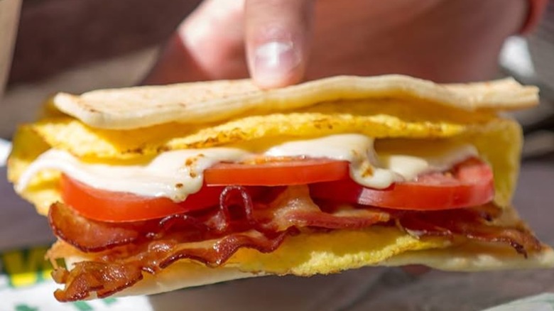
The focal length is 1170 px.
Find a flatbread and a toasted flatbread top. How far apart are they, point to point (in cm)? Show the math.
Flatbread: at (339, 258), depth ≈ 35.7 cm
Toasted flatbread top: at (273, 99), depth ≈ 35.9 cm
Difference across the image ≈ 5.3 cm
Depth difference = 35.9 - 35.7 = 0.2 cm
Straight-line distance = sqrt(difference across the image^2 + depth difference^2) = sqrt(5.3^2 + 0.2^2) = 5.3 cm
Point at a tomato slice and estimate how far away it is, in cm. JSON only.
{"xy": [420, 190], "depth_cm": 36.9}
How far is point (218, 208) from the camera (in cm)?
36.1
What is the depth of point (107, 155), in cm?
35.9
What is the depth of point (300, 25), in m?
0.40
